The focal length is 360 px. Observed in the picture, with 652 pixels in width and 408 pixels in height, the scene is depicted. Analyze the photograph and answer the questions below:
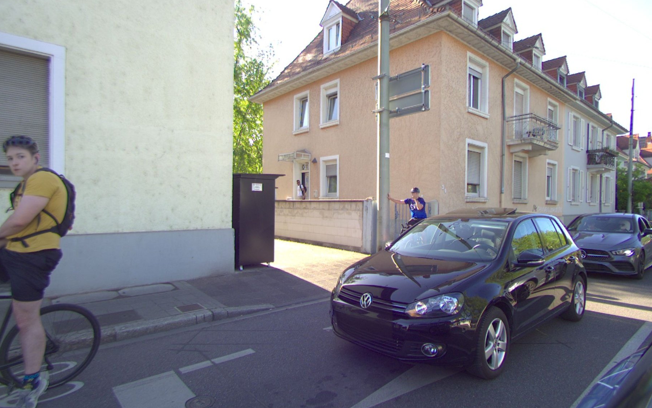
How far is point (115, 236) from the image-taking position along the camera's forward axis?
5.79 m

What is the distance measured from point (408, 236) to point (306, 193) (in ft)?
46.0

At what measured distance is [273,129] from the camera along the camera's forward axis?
65.9 ft

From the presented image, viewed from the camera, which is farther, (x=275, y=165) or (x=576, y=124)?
(x=576, y=124)

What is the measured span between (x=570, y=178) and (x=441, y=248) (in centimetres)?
2020

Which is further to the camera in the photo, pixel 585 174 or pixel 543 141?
pixel 585 174

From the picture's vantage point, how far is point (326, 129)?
16.6 meters

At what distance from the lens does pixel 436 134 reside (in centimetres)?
1227

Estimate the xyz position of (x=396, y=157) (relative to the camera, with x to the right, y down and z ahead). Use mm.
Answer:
(2670, -1687, 13564)

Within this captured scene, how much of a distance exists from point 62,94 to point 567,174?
23490mm

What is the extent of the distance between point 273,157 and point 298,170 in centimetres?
233

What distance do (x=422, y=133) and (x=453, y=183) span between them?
6.72ft

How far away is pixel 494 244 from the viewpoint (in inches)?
162

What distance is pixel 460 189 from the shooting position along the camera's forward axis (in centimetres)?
1299

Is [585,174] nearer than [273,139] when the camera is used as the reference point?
No

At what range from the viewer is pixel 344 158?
15.7 metres

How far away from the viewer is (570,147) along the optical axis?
69.0 ft

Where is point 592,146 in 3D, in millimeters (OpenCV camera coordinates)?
(17422, -3626, 23594)

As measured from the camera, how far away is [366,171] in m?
14.7

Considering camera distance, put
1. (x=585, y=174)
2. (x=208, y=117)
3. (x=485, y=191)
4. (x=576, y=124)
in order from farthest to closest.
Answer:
1. (x=585, y=174)
2. (x=576, y=124)
3. (x=485, y=191)
4. (x=208, y=117)

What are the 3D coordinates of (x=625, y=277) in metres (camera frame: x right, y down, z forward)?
(6.43, 1.52, 7.76)

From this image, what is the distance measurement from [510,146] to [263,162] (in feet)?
42.0

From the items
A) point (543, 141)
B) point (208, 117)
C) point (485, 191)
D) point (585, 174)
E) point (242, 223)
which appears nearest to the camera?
point (208, 117)
